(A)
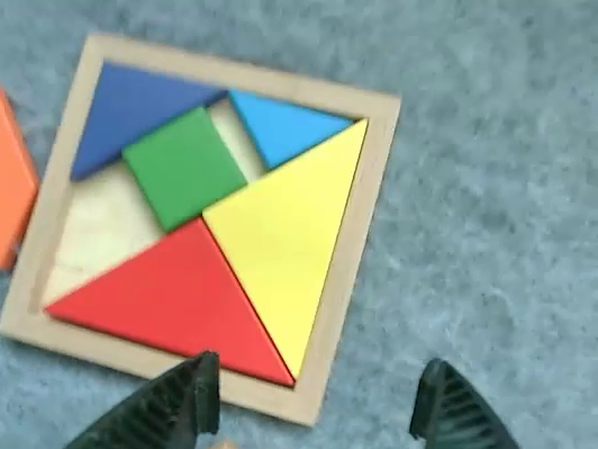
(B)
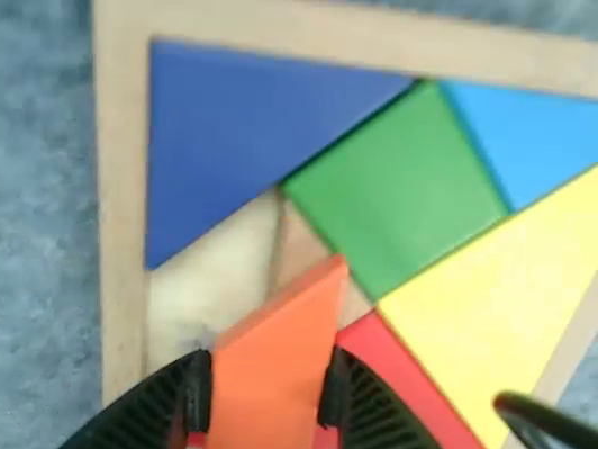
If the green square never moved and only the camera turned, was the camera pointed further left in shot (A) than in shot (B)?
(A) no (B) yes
A
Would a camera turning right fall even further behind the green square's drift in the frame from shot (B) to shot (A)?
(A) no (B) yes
B
